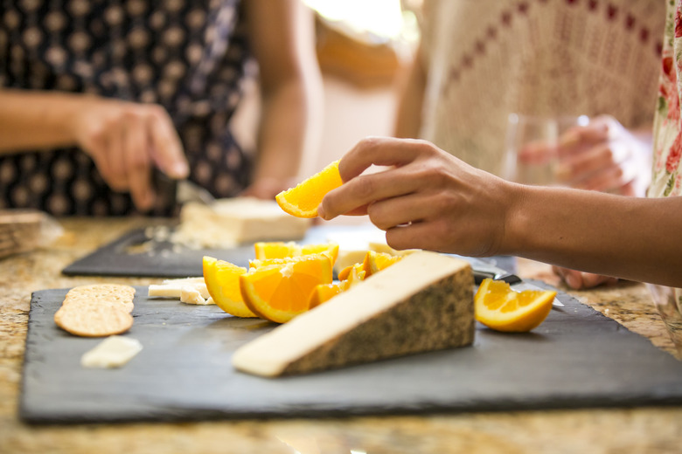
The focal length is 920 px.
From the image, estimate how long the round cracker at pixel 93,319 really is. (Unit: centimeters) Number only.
5.6
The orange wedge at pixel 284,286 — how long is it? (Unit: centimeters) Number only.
6.9
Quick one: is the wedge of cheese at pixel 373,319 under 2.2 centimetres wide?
Nope
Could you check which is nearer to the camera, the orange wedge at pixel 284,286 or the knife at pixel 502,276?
orange wedge
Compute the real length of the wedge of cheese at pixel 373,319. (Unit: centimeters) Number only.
16.4
